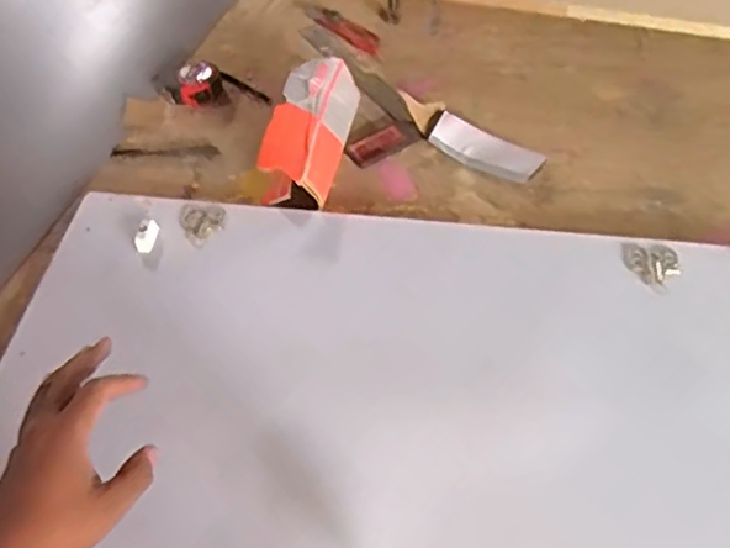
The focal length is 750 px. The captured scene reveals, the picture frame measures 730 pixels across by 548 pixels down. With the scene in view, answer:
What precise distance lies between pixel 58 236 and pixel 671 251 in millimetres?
716

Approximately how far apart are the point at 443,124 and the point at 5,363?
599 mm

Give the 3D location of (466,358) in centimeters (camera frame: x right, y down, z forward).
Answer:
(10.0, 8.4, 75.4)

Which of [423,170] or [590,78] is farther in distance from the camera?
[590,78]

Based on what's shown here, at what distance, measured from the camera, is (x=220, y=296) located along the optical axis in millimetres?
817

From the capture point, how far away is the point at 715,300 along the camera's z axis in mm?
801

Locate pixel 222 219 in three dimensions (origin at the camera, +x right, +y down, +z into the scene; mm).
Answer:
(-171, -66, 890)

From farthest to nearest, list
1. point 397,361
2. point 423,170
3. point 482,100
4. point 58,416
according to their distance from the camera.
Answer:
point 482,100 → point 423,170 → point 397,361 → point 58,416

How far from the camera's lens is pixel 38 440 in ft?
1.713

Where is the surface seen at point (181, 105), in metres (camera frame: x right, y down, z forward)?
(-0.259, -0.238, 1.046)

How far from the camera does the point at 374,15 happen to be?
1.167 metres

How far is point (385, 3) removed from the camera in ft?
3.846

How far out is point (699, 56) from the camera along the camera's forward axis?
110.3 cm

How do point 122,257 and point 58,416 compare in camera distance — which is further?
point 122,257

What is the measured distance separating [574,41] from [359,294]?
0.592 m

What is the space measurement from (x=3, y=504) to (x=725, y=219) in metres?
0.819

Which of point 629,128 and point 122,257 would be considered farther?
point 629,128

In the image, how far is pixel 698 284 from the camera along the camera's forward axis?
0.813 m

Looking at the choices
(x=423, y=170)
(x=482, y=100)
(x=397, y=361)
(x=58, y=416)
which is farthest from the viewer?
(x=482, y=100)

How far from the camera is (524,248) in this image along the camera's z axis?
82.2 centimetres

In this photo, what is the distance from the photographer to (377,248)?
822 millimetres

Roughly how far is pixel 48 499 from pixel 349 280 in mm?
391

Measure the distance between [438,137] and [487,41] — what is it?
0.246 m
